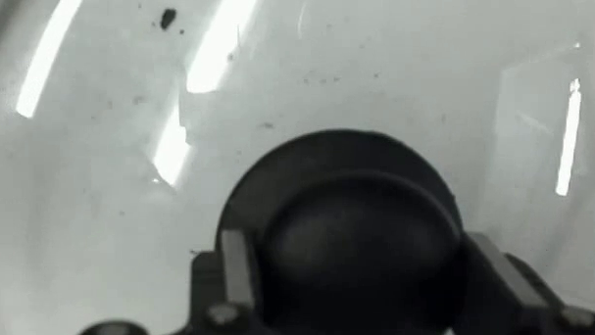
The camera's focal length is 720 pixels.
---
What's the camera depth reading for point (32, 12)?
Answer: The camera depth at point (32, 12) is 22.5 centimetres.
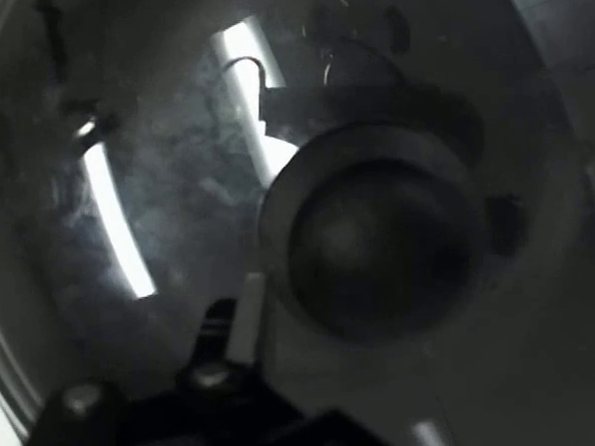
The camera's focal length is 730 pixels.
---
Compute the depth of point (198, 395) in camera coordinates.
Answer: Point (198, 395) appears at a camera distance of 11.2 centimetres.
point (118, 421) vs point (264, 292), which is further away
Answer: From the camera's viewpoint, the farther of point (118, 421) and point (264, 292) is point (264, 292).
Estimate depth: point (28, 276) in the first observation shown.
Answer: The camera depth at point (28, 276) in the first observation shown is 24.0 centimetres.
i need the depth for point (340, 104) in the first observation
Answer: The camera sees point (340, 104) in the first observation at a depth of 23.7 centimetres.
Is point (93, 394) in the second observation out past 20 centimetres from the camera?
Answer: No
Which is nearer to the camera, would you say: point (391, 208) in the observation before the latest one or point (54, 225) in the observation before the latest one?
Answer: For point (391, 208) in the observation before the latest one versus point (54, 225) in the observation before the latest one, closer to the camera is point (391, 208) in the observation before the latest one.
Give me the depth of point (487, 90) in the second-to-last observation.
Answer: The estimated depth of point (487, 90) in the second-to-last observation from the camera is 24.0 centimetres.
